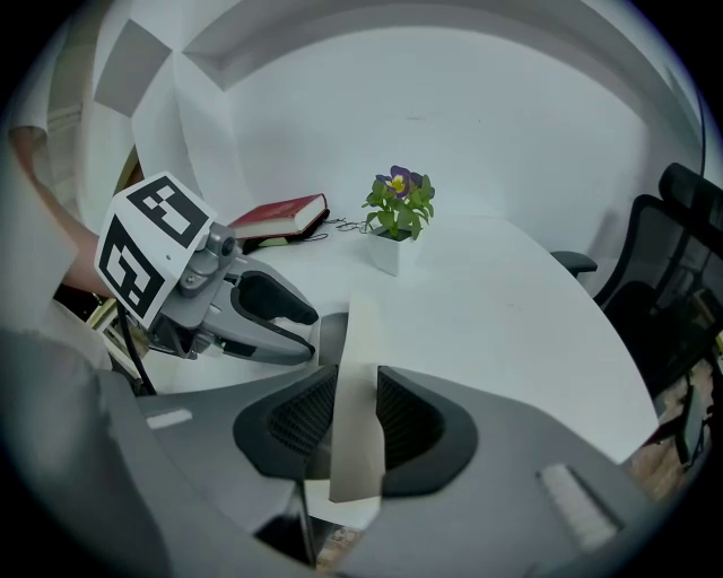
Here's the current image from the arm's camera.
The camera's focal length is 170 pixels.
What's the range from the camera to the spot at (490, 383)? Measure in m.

0.125m.

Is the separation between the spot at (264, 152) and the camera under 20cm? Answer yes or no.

No.

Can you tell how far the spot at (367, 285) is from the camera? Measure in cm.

26.8cm.

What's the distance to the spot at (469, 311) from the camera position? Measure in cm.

19.5cm.

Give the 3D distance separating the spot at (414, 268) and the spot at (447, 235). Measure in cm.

16.3cm.

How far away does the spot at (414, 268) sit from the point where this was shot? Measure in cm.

28.1cm.

